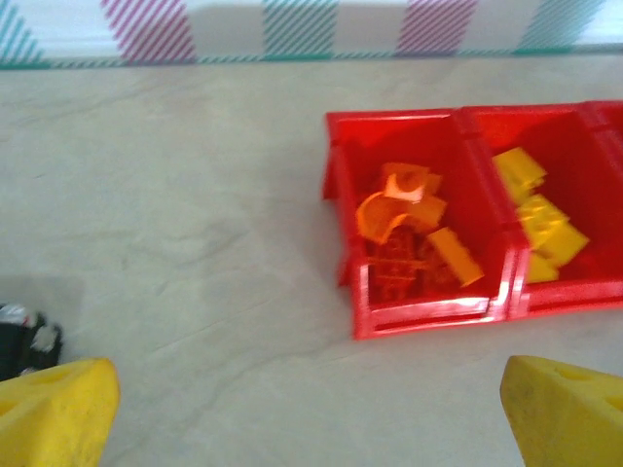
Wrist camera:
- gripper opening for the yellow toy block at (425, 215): 1.2 inches
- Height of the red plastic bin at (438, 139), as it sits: 3.2 inches
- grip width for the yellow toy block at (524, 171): 1.8 inches
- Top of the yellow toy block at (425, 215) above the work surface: 1.7 inches
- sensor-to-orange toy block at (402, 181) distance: 13.0 inches
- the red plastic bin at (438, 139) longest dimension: 7.1 inches
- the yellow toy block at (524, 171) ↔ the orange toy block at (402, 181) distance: 5.1 inches
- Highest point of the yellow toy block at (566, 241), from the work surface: 1.4 inches
